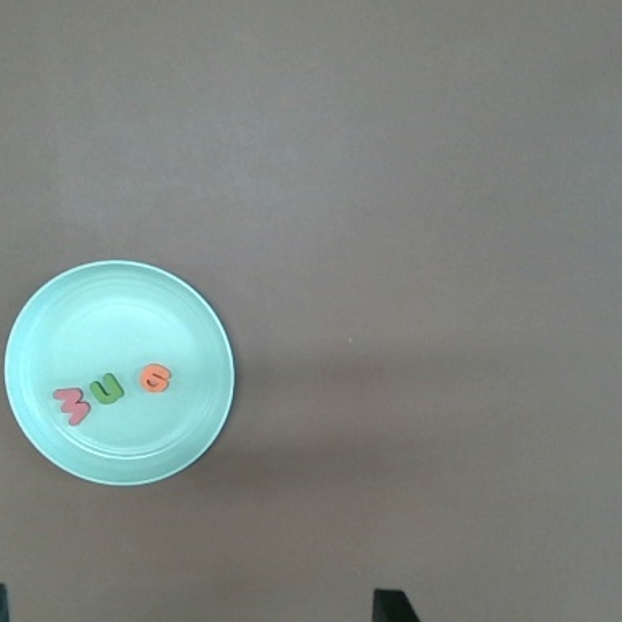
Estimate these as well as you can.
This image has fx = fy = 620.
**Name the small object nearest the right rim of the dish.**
An orange letter-shaped piece

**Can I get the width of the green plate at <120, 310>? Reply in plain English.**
My estimate is 201 mm.

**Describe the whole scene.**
A round, pale turquoise plate sits at the left on a plain grayish-brown surface, holding three small letter-shaped pieces in pink, green and orange. The rest of the surface is mostly empty, with soft shadows across it. Dark tips, likely the gripper's, show at the bottom edge.

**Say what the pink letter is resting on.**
The pink letter is resting on a light turquoise plate.

